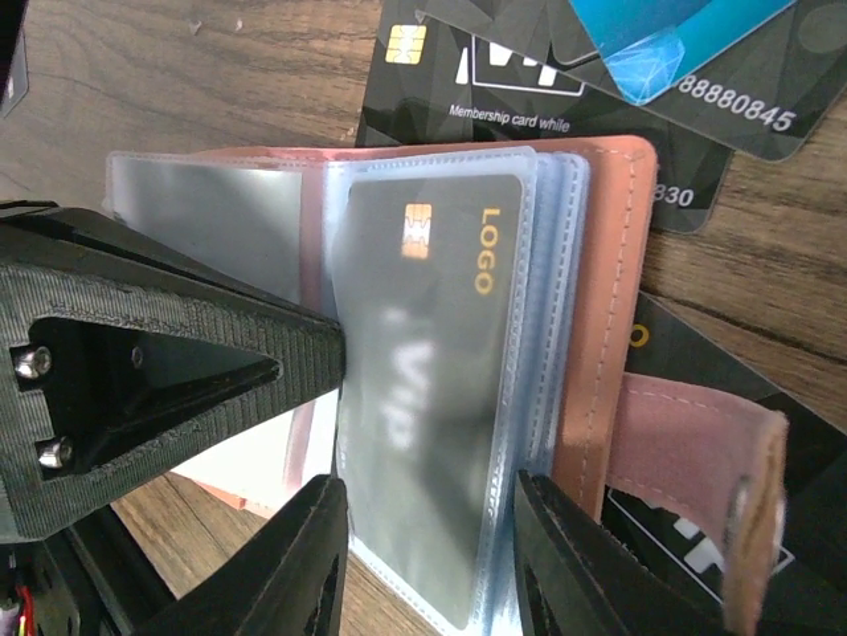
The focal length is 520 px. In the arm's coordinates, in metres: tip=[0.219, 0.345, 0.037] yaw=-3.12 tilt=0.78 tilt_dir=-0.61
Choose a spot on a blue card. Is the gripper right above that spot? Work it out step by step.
Blue card: at (651, 43)
Spot straight below the gripper: (448, 495)
Offset right in the picture: about 0.034 m
Offset up in the picture: about 0.081 m
Picture right, in the arm's axes = (cos(yaw), sin(yaw)) = (cos(-3.12), sin(-3.12)) = (-1.000, -0.022)
Picture up, in the arm's axes = (-sin(yaw), cos(yaw)) = (0.022, -1.000)
Move = offset right * picture right + offset up * picture up = 0.034 * (-1.000, -0.022) + 0.081 * (0.022, -1.000) = (-0.032, -0.082) m
New position = tip + move = (0.219, 0.345) + (-0.032, -0.082) = (0.187, 0.263) m
Length of the move = sqrt((-0.032)^2 + (-0.082)^2) = 0.088 m
Lined up (within 0.02 m)? 0.088 >= 0.02, so no
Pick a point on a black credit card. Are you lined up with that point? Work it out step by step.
Black credit card: at (760, 98)
Spot straight below the gripper: (448, 495)
Offset right in the picture: about 0.049 m
Offset up in the picture: about 0.068 m
Picture right, in the arm's axes = (cos(yaw), sin(yaw)) = (cos(-3.12), sin(-3.12)) = (-1.000, -0.022)
Picture up, in the arm's axes = (-sin(yaw), cos(yaw)) = (0.022, -1.000)
Move = offset right * picture right + offset up * picture up = 0.049 * (-1.000, -0.022) + 0.068 * (0.022, -1.000) = (-0.048, -0.069) m
New position = tip + move = (0.219, 0.345) + (-0.048, -0.069) = (0.171, 0.276) m
Length of the move = sqrt((-0.048)^2 + (-0.069)^2) = 0.084 m
Lined up (within 0.02 m)? 0.084 >= 0.02, so no
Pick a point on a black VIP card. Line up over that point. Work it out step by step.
Black VIP card: at (442, 85)
Spot straight below the gripper: (448, 495)
Offset right in the picture: about -0.011 m
Offset up in the picture: about 0.086 m
Picture right, in the arm's axes = (cos(yaw), sin(yaw)) = (cos(-3.12), sin(-3.12)) = (-1.000, -0.022)
Picture up, in the arm's axes = (-sin(yaw), cos(yaw)) = (0.022, -1.000)
Move = offset right * picture right + offset up * picture up = -0.011 * (-1.000, -0.022) + 0.086 * (0.022, -1.000) = (0.013, -0.086) m
New position = tip + move = (0.219, 0.345) + (0.013, -0.086) = (0.232, 0.259) m
Length of the move = sqrt(0.013^2 + (-0.086)^2) = 0.087 m
Lined up already (within 0.02 m)? 0.087 >= 0.02, so no
